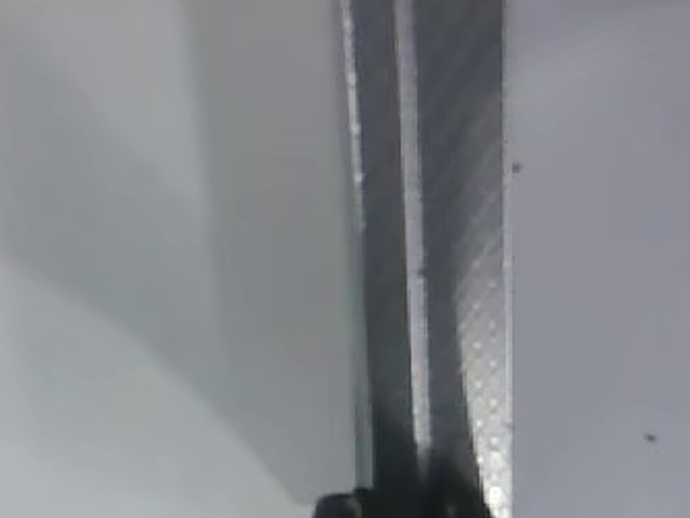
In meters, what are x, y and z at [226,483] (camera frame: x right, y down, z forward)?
(-0.017, 0.033, 0.147)

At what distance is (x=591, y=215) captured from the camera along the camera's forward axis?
124 millimetres

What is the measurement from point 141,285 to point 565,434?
60 millimetres

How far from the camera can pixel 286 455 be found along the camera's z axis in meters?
0.146

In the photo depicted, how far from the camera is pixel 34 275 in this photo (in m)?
0.136

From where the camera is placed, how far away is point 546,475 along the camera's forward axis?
137 mm

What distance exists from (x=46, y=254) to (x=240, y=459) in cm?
3.9

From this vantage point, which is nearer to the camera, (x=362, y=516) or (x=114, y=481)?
(x=362, y=516)

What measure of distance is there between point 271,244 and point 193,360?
2.0cm

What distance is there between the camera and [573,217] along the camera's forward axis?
0.407ft

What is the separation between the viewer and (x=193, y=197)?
0.438 feet

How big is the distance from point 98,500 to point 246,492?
2.1cm

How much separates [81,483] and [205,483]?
0.017 metres

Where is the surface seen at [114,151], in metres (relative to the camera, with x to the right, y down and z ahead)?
(-0.029, -0.014, 0.131)

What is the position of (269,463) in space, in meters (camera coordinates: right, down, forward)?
(-0.011, 0.030, 0.146)

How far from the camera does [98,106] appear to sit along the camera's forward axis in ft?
0.425

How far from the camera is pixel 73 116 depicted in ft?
0.426

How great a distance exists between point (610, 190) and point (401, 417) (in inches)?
1.49

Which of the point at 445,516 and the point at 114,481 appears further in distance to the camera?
the point at 114,481

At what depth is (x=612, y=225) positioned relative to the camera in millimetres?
125
